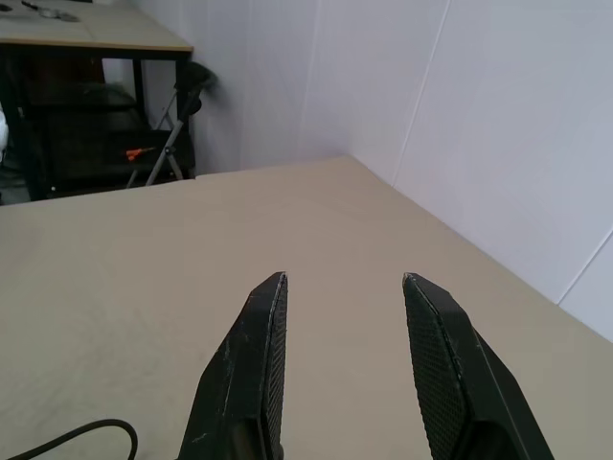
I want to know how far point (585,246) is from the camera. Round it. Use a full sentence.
In camera coordinates, point (585,246) has a depth of 0.54 meters.
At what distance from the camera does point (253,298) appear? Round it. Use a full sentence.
The range from the camera to point (253,298) is 0.09 meters.
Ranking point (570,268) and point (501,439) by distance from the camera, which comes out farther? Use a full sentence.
For point (570,268) versus point (501,439), the deeper object is point (570,268).
